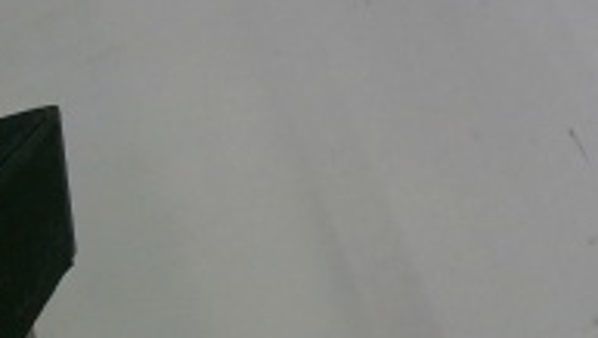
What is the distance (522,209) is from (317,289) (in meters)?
0.090

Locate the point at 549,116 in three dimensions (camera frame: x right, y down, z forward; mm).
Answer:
(108, -23, 288)

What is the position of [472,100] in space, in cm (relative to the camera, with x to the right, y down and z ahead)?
(7.6, -3.0, 29.4)

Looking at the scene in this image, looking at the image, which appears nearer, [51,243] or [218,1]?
[51,243]

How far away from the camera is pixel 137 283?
28.6 cm

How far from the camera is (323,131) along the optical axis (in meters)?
0.297

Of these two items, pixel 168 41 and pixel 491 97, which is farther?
pixel 168 41

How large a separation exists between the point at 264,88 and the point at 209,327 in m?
0.105

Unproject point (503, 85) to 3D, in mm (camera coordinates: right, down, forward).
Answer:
(90, -37, 294)

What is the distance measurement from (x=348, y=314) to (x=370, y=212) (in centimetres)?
4.2

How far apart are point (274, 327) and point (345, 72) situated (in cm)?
11.4

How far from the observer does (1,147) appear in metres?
0.082

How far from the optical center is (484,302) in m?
0.269

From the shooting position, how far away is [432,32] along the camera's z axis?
12.00 inches

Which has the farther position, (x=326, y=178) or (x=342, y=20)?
(x=342, y=20)

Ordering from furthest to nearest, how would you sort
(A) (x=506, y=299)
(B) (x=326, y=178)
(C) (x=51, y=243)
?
(B) (x=326, y=178) > (A) (x=506, y=299) > (C) (x=51, y=243)

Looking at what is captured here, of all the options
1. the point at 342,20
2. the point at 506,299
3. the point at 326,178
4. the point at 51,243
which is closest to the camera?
the point at 51,243

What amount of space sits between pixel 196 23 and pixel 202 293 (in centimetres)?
12.6

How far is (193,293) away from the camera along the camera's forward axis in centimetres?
28.3

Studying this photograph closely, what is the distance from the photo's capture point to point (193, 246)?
0.946 feet

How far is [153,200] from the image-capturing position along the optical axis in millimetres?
296

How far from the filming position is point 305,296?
0.911 ft

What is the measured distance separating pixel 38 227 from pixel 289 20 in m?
0.243
